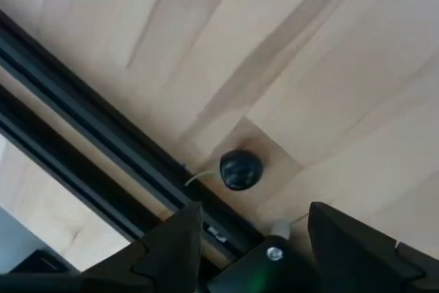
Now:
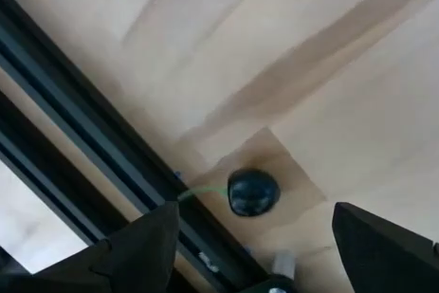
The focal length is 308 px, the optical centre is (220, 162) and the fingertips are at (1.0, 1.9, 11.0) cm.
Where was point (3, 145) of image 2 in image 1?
[48, 160]
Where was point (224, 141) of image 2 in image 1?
[215, 133]
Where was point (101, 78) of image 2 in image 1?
[115, 98]
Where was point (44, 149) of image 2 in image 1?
[78, 160]
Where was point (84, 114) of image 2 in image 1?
[105, 126]
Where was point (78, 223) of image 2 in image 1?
[113, 218]
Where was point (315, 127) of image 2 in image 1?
[281, 110]
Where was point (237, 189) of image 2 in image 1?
[228, 168]
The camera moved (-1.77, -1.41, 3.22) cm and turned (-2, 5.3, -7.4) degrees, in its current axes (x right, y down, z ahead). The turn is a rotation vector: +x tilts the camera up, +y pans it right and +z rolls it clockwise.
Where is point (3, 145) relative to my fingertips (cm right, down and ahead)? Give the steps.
Match in image 1: (48, 160)
Lens distortion: small
Corrected for the turn = (48, 160) rotated by (2, -5.3, 7.4) degrees = (11, 123)
Disparity in y = 123 - 145 = -22 px
Pixels from centre = 123 - 162 = -39 px
Depth = (focal length * move down - pixels from centre * move ahead) / disparity = (308 * (-1.41) - (-39) * 3.22) / (-22) = (-434.28 - (-125.58)) / (-22) = -308.7 / (-22) = 14.0 cm
Right of the camera = (x - centre x) * depth / focal length = (3 - 220) * 14.0 / 308 = -9.9 cm
Down from the camera = (y - centre y) * depth / focal length = (145 - 162) * 14.0 / 308 = -0.8 cm
Offset = (right, down, depth) - fingertips = (-9.9, -0.8, 14.0) - (1.0, 1.9, 11.0) = (-10.9, -2.7, 3.0) cm
Would closing now pinch that exact spot? no
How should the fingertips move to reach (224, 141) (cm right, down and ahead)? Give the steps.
Match in image 1: (215, 133)
Lens distortion: small
Corrected for the turn = (215, 133) rotated by (2, -5.3, 7.4) degrees = (191, 120)
Disparity in x = 191 - 224 = -33 px
Pixels from centre = 191 - 220 = -29 px
Depth = (focal length * move right - pixels from centre * move ahead) / disparity = (308 * (-1.77) - (-29) * 3.22) / (-33) = (-545.16 - (-93.38)) / (-33) = -451.78 / (-33) = 13.7 cm
Right of the camera = (x - centre x) * depth / focal length = (224 - 220) * 13.7 / 308 = 0.2 cm
Down from the camera = (y - centre y) * depth / focal length = (141 - 162) * 13.7 / 308 = -0.9 cm
Offset = (right, down, depth) - fingertips = (0.2, -0.9, 13.7) - (1.0, 1.9, 11.0) = (-0.8, -2.8, 2.7) cm
Would closing now pinch that exact spot? no
